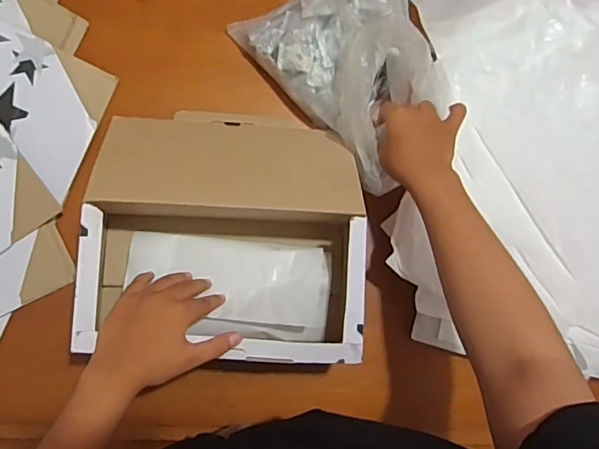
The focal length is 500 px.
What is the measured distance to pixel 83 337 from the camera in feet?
1.51

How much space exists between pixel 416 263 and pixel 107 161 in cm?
35.2

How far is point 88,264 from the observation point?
1.535 ft

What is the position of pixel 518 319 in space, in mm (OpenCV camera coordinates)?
(175, 76, 414)

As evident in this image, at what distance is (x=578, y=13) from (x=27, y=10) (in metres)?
0.65

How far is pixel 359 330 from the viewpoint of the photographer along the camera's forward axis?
0.49 m

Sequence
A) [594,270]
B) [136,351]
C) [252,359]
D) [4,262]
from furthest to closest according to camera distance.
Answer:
[594,270] → [4,262] → [252,359] → [136,351]

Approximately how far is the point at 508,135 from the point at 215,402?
1.527 feet

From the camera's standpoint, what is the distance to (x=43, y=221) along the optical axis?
54.5cm

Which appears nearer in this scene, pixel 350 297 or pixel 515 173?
pixel 350 297

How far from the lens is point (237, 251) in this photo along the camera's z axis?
55.7 cm

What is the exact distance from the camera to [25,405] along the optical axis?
1.767 feet

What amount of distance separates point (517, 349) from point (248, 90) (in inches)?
16.07

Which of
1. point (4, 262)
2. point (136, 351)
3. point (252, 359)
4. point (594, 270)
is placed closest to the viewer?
point (136, 351)

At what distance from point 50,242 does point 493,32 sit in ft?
1.89

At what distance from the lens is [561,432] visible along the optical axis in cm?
33.4

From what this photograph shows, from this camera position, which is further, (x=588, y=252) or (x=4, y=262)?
(x=588, y=252)

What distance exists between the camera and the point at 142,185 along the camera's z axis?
20.15 inches

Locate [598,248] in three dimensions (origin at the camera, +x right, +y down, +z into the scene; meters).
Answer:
(0.347, 0.027, 0.607)

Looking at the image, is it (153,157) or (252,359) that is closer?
(252,359)

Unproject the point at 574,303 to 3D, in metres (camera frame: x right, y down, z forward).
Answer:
(0.313, 0.090, 0.594)

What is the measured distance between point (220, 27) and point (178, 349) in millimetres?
398

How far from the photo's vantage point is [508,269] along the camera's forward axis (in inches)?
17.73
